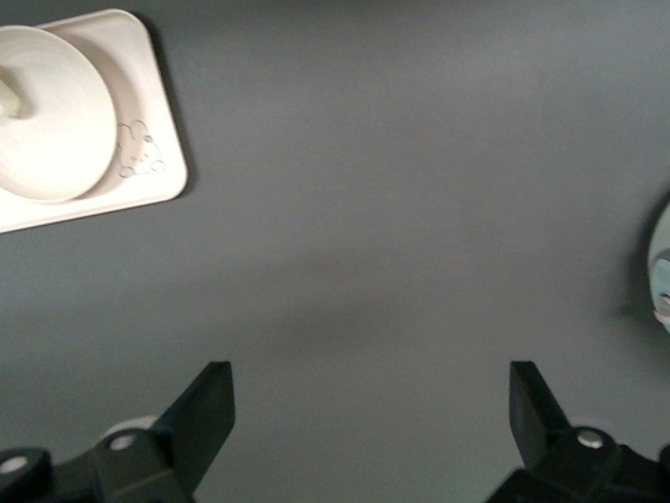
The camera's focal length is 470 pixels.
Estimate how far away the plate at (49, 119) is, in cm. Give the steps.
Physical size ~ 19.6 cm
Edges: (59, 37), (59, 202)
Apparent size = 202 - 37 = 165 px
Depth = focal length * physical size / apparent size = 470 * 19.6 / 165 = 55.8 cm
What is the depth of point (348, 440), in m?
0.640
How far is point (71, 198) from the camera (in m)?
0.576
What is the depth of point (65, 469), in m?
0.107
